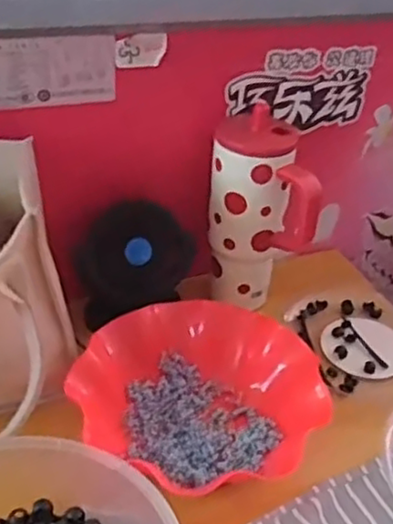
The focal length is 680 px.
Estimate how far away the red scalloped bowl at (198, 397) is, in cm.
63.5
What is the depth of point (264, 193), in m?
0.693
